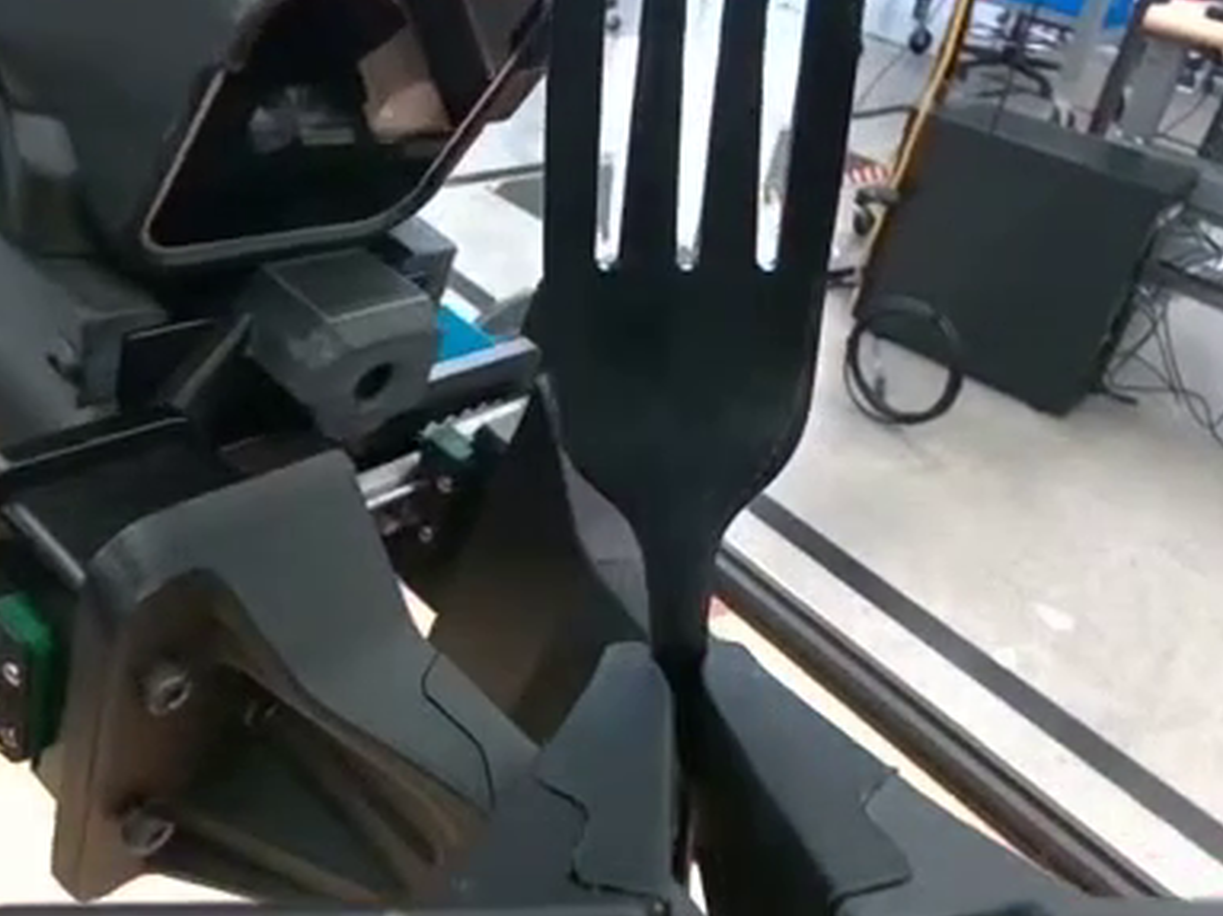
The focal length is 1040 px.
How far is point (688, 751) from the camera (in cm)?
9.3
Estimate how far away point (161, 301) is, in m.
0.128
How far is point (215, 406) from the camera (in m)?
0.134
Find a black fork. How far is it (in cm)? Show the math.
Location: (678, 343)
Edges: (541, 288), (818, 309)
Size in pixels = √((818 - 541)² + (309 - 288)²) = 278 px
Actual size ≈ 2.6 cm
Depth = focal length · actual size / size in pixels = 1040 · 2.6 / 278 = 9.7 cm
